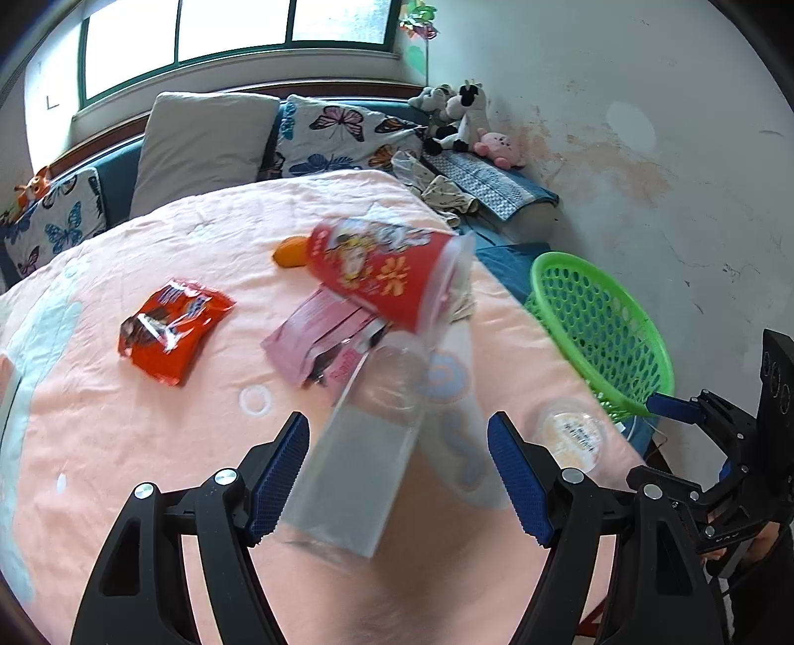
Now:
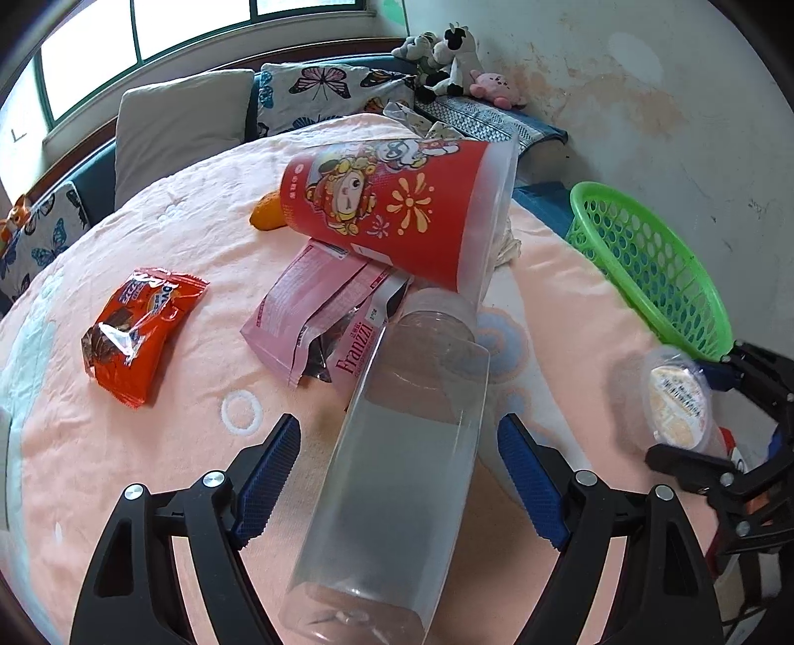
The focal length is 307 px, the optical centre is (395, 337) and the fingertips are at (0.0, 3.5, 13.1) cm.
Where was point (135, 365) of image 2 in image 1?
[172, 354]
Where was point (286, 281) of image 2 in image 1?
[301, 313]
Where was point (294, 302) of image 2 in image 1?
[305, 329]
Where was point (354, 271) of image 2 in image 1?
[350, 312]
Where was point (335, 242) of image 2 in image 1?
[340, 290]
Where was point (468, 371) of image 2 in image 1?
[421, 393]
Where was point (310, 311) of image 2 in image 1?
[317, 337]
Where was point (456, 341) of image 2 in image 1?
[414, 371]
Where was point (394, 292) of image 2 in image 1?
[376, 331]
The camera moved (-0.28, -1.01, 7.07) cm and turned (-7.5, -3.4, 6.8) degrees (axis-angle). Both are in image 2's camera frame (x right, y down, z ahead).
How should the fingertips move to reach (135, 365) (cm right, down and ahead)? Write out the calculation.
Match in image 1: (172, 354)
Lens distortion: too large to triangulate
Depth by eye: about 13.8 cm
Right of the camera: about -16.2 cm
Down from the camera: about 1.8 cm
From the fingertips = (right, down, depth) - fingertips = (-16.2, 1.8, 13.8) - (0.0, 3.5, 13.1) = (-16.2, -1.7, 0.7) cm
Would closing now pinch that exact spot? no
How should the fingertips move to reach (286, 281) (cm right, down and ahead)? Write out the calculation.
Match in image 1: (301, 313)
Lens distortion: too large to triangulate
Depth by eye: about 15.7 cm
Right of the camera: about -6.0 cm
Down from the camera: about -3.1 cm
From the fingertips = (right, down, depth) - fingertips = (-6.0, -3.1, 15.7) - (0.0, 3.5, 13.1) = (-6.0, -6.6, 2.6) cm
Would closing now pinch that exact spot? no
